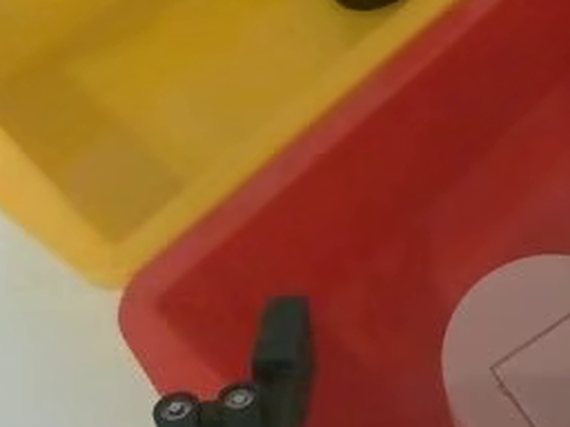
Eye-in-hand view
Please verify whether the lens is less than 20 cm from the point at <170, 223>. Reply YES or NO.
NO.
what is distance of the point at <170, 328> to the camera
23.1 cm.
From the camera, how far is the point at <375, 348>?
28.2 cm.
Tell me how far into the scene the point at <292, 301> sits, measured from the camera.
17.0 cm.
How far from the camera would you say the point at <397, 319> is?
28.6 cm.
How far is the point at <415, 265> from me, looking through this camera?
29.3 cm.
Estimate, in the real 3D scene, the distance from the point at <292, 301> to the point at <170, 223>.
8.1 cm.
